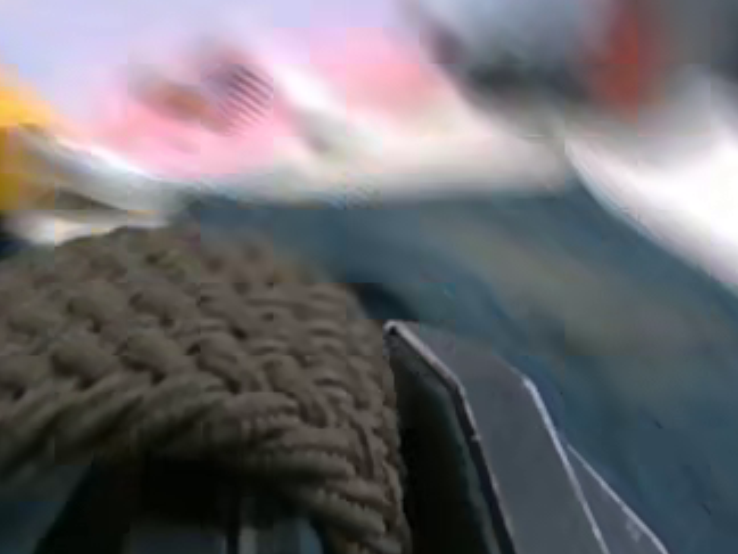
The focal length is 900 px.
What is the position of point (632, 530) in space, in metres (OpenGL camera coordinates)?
(0.019, -0.019, -0.067)

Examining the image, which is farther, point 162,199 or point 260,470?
point 162,199

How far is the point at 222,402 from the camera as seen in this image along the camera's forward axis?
0.066m

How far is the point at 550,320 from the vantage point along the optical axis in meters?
0.350

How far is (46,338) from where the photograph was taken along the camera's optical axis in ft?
0.225

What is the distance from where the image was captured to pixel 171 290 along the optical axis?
75mm

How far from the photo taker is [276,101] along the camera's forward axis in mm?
532

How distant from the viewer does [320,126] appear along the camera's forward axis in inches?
20.75

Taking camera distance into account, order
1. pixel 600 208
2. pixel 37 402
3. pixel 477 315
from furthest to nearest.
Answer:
1. pixel 600 208
2. pixel 477 315
3. pixel 37 402

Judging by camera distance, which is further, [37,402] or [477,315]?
[477,315]

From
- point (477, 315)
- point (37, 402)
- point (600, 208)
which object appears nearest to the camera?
point (37, 402)

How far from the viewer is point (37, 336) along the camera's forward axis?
0.227 feet

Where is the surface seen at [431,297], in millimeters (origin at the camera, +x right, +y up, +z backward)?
(23, -8, -354)

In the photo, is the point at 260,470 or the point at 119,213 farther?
the point at 119,213

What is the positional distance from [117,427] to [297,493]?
14mm

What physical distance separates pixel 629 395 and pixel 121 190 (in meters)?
0.247

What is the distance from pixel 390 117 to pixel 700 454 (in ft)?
1.061

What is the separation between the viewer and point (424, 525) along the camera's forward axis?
0.076 meters

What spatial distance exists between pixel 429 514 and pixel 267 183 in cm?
39.4

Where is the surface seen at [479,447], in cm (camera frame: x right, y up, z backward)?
(0.9, -1.3, -7.1)

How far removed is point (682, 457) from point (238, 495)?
0.246 metres

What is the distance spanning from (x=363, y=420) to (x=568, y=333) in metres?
0.280

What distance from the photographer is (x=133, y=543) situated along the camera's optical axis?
61 millimetres
